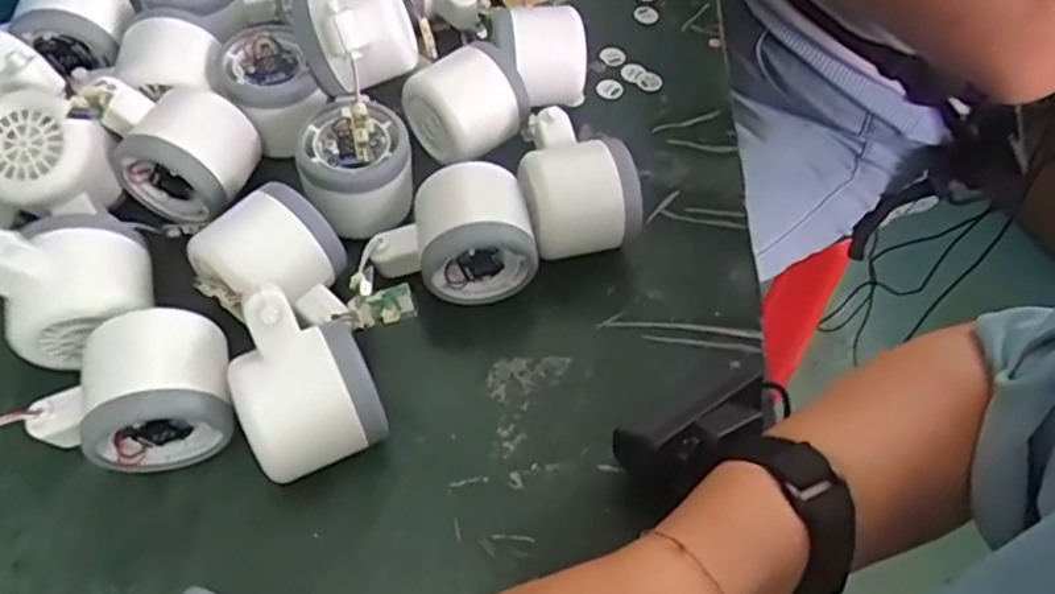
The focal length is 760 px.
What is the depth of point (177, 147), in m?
0.384
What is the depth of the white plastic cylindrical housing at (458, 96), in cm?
43.4
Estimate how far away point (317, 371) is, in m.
0.303
